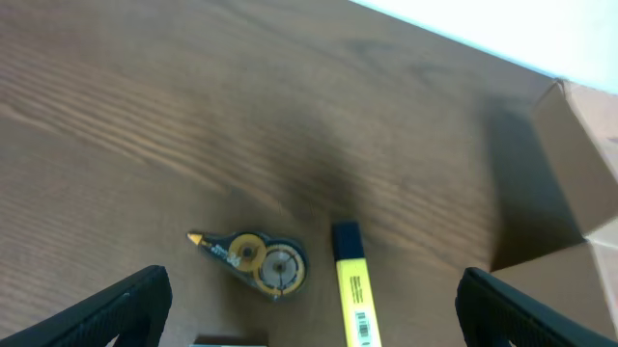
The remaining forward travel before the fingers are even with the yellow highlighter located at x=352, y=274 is 11.7 centimeters.
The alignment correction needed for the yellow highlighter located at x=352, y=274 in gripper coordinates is 3.3 centimeters right and 10.8 centimeters down.
